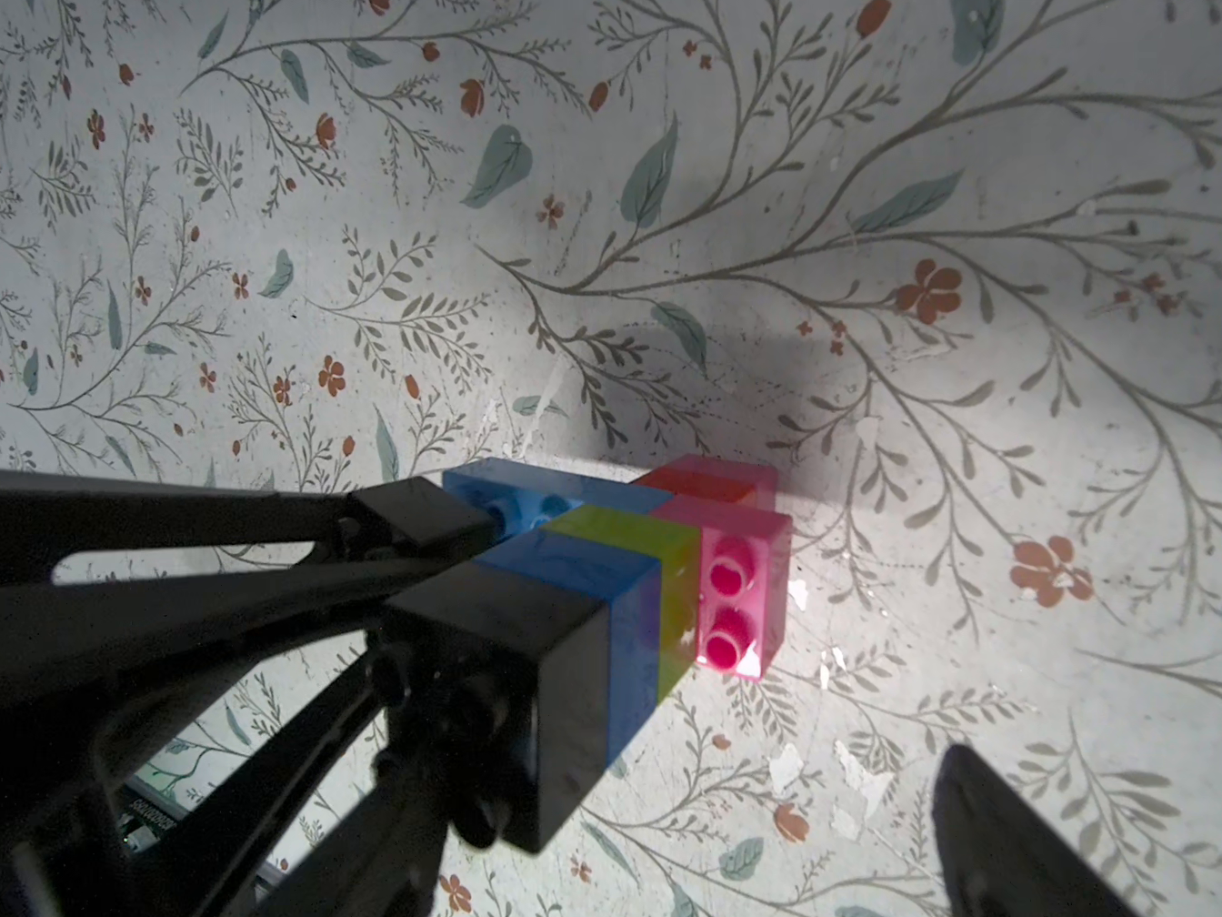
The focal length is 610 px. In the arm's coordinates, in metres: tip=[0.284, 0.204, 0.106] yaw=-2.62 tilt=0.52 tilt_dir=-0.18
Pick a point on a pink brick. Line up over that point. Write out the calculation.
Pink brick: at (747, 536)
Spot straight below the gripper: (836, 564)
Gap right in the image ≈ -0.009 m
Gap up in the image ≈ 0.022 m
Image right, in the arm's axes = (cos(yaw), sin(yaw)) = (cos(-2.62), sin(-2.62)) = (-0.867, -0.498)
Image up, in the arm's axes = (-sin(yaw), cos(yaw)) = (0.498, -0.867)
Move = gap right * image right + gap up * image up = -0.009 * (-0.867, -0.498) + 0.022 * (0.498, -0.867) = (0.019, -0.015) m
Target = tip + move = (0.284, 0.204) + (0.019, -0.015) = (0.303, 0.189) m
Length of the move = sqrt(0.019^2 + (-0.015)^2) = 0.024 m
Lined up to begin with (within 0.02 m)? 0.024 >= 0.02, so no
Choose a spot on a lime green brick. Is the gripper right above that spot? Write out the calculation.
Lime green brick: at (650, 536)
Spot straight below the gripper: (836, 564)
Gap right in the image ≈ -0.025 m
Gap up in the image ≈ 0.025 m
Image right, in the arm's axes = (cos(yaw), sin(yaw)) = (cos(-2.62), sin(-2.62)) = (-0.867, -0.498)
Image up, in the arm's axes = (-sin(yaw), cos(yaw)) = (0.498, -0.867)
Move = gap right * image right + gap up * image up = -0.025 * (-0.867, -0.498) + 0.025 * (0.498, -0.867) = (0.034, -0.009) m
Target = tip + move = (0.284, 0.204) + (0.034, -0.009) = (0.318, 0.195) m
Length of the move = sqrt(0.034^2 + (-0.009)^2) = 0.035 m
Lined up (within 0.02 m)? 0.035 >= 0.02, so no
